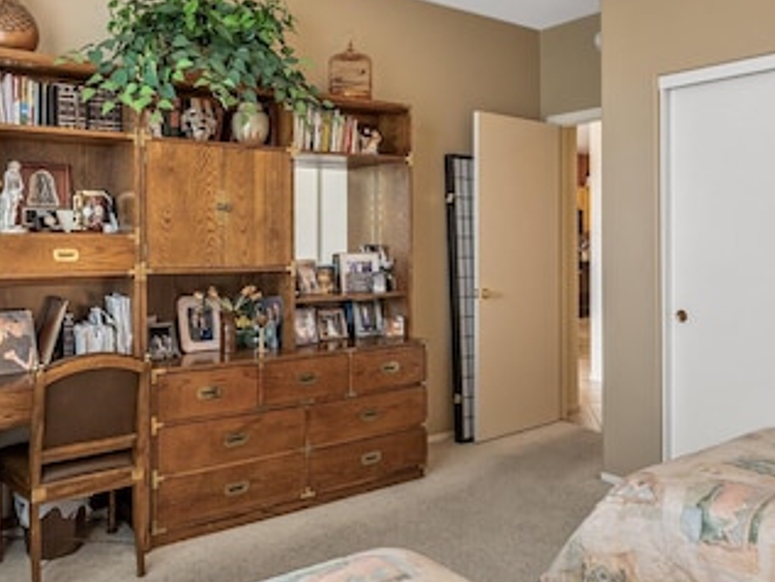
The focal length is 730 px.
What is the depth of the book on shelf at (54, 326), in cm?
310.4
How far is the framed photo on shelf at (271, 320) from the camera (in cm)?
360.9
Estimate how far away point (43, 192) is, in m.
3.096
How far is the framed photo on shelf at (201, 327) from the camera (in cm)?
344.7
